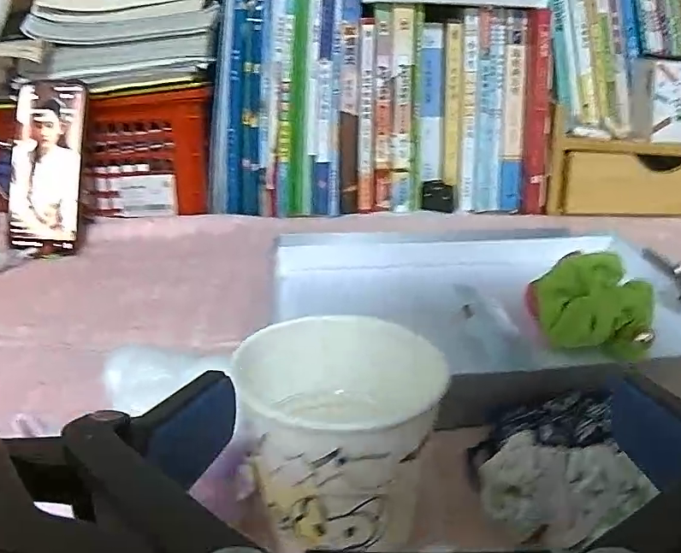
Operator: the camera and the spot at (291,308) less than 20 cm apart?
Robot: no
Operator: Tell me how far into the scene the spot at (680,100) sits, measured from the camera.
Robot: 63.0 cm
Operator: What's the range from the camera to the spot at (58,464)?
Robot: 8.8 cm
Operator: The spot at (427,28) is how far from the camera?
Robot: 64.4 cm
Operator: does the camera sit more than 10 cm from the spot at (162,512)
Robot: no
